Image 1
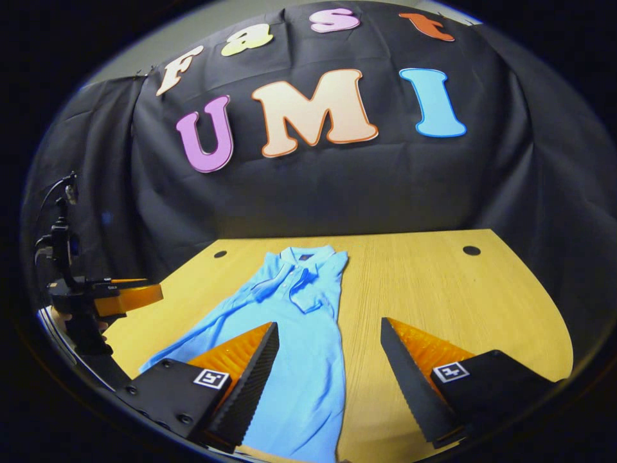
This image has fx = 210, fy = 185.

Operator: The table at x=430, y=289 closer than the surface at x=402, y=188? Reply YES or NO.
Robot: YES
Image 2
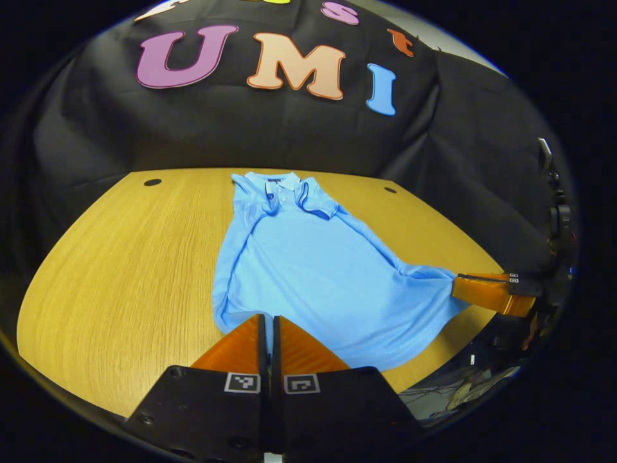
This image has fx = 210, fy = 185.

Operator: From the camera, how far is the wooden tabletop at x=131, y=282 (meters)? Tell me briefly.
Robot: About 0.186 metres from the camera.
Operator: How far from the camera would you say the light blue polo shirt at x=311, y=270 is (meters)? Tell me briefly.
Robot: Maybe 0.289 metres.
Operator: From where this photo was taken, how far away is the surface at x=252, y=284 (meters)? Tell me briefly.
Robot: Maybe 0.242 metres.
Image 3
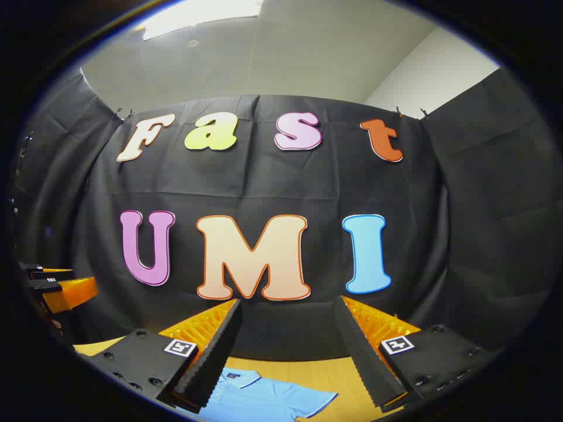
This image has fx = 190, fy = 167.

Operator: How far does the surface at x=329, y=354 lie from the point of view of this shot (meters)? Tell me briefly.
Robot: About 0.455 metres.
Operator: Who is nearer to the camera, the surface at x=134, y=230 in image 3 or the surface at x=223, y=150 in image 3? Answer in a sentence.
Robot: The surface at x=134, y=230 in image 3 sits closer.
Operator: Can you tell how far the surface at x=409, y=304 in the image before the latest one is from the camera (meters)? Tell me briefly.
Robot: Approximately 0.249 metres.
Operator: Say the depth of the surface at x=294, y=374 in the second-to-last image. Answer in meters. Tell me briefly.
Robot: Close to 0.072 metres.
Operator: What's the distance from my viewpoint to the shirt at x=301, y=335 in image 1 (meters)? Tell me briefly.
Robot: About 0.325 metres from the camera.
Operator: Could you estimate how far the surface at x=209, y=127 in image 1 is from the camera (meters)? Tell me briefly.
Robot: 0.584 metres or so.
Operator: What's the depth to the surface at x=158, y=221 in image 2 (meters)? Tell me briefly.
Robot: Depth: 0.308 metres.
